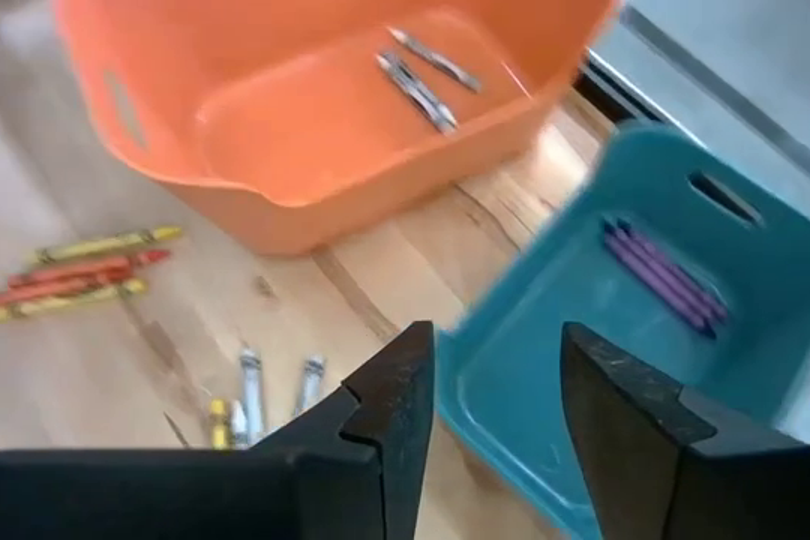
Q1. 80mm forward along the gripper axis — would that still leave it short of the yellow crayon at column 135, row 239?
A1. yes

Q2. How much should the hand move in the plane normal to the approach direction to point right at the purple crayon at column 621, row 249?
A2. 95mm to the right, 46mm down

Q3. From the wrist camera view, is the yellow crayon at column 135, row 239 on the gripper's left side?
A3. yes

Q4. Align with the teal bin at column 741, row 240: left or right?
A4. right

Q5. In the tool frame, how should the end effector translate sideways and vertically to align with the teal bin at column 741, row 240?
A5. 155mm to the right, 30mm down

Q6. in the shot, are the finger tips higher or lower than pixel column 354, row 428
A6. higher

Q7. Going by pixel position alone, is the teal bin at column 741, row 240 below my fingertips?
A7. no

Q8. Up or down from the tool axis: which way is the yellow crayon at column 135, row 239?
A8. down

